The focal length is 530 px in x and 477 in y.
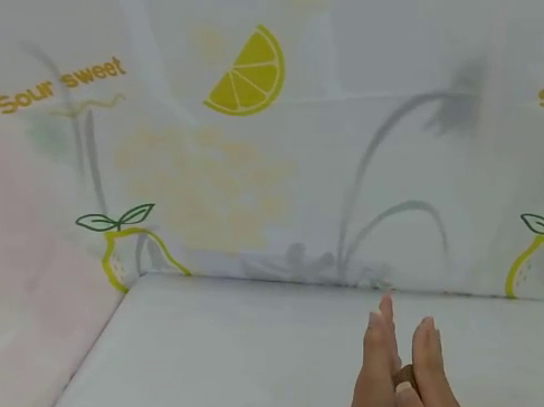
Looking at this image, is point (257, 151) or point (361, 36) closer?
point (361, 36)

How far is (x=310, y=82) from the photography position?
1.846 ft

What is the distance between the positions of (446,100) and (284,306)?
409 millimetres

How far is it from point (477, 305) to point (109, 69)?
595 millimetres

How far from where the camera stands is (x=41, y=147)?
0.693 meters

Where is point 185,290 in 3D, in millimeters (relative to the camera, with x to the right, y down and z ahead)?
(-131, 150, 838)

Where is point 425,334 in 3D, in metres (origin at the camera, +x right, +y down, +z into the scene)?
(0.142, 0.137, 0.473)

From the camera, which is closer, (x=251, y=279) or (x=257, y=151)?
(x=257, y=151)

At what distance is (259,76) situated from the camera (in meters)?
0.574

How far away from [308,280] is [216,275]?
0.147 m

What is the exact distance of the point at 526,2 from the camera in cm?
47.7

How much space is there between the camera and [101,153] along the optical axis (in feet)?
2.324

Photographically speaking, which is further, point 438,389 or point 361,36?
point 361,36

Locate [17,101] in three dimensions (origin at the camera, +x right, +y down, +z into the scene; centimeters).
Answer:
(-28.8, -12.9, 65.0)

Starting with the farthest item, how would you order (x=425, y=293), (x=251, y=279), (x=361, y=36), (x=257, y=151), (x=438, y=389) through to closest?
(x=251, y=279) → (x=425, y=293) → (x=257, y=151) → (x=361, y=36) → (x=438, y=389)

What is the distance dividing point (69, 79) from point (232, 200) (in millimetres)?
240

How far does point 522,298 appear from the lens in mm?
721

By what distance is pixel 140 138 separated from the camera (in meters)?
0.672

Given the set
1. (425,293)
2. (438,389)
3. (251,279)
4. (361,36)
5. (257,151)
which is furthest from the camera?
(251,279)

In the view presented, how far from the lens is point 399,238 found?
68.8cm

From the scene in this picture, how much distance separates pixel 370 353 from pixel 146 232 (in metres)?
0.466

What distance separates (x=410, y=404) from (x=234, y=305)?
0.433 metres

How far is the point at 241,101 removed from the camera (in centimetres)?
59.7
